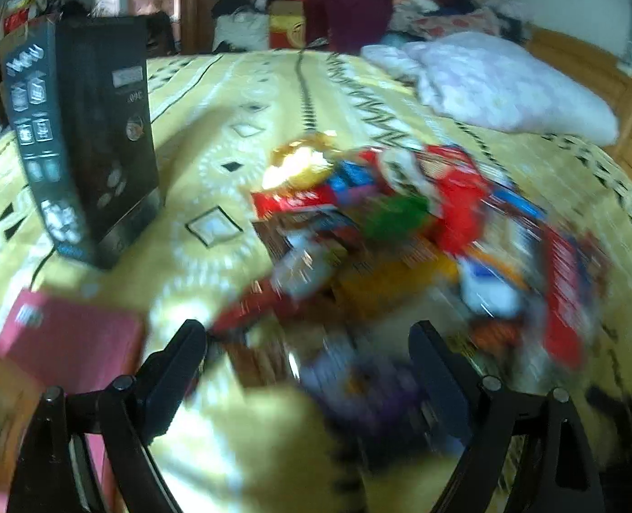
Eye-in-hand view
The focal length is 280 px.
1. whats closer to the camera the spot at pixel (538, 229) or the spot at pixel (357, 111)
(1) the spot at pixel (538, 229)
(2) the spot at pixel (357, 111)
1
2. distance camera the spot at pixel (238, 168)
(1) 16.7cm
(2) 28.7cm
2
3. Camera distance of the spot at pixel (196, 317)?
(1) 36.6cm
(2) 77.8cm
(3) 165.4cm
(4) 17.2cm
4
4. Compared to the spot at pixel (190, 335), how much farther from the lens is the spot at pixel (501, 57)?
(1) 15.8cm
(2) 25.5cm
(3) 41.3cm
(4) 66.8cm
3
5. What's the length of the vector from the spot at pixel (501, 57) to the spot at pixel (196, 317)?
(1) 92.5cm
(2) 32.6cm
(3) 55.0cm
1
6. Estimate the true distance between the spot at pixel (190, 335) and the spot at pixel (378, 134).
(1) 16.6cm
(2) 66.8cm
(3) 42.0cm
(4) 26.4cm
3
